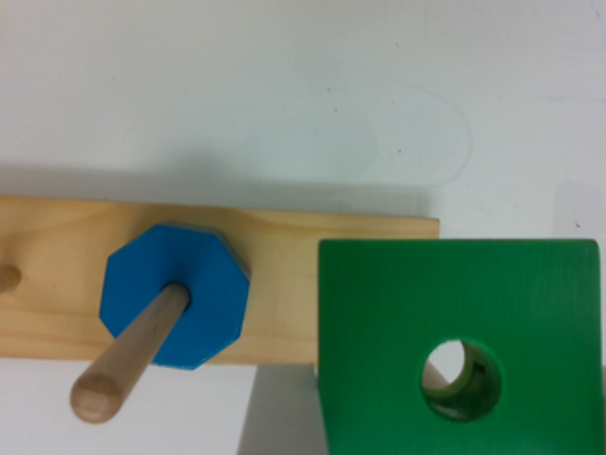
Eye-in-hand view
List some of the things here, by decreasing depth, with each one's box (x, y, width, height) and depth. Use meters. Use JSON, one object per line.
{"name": "wooden peg board", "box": [0, 197, 439, 167], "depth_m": 0.311}
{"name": "blue octagonal block", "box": [100, 224, 150, 146], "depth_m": 0.283}

